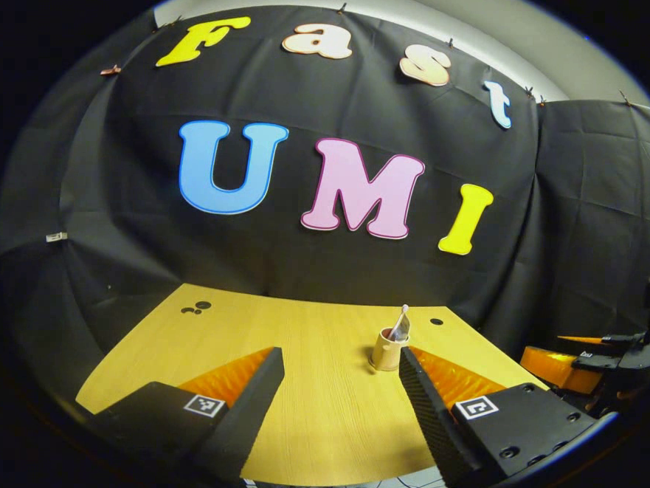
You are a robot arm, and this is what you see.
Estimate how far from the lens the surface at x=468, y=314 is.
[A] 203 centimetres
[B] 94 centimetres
[B] 94 centimetres
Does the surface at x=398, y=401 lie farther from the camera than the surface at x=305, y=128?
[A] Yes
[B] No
[B] No
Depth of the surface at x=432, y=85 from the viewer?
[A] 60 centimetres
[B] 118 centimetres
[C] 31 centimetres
[A] 60 centimetres
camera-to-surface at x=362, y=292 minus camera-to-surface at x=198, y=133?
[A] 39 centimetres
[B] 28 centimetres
[B] 28 centimetres
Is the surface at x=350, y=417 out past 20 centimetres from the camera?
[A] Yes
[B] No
[A] Yes
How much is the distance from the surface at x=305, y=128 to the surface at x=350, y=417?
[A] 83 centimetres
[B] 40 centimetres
[A] 83 centimetres
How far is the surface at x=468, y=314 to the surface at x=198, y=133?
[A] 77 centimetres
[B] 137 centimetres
[B] 137 centimetres
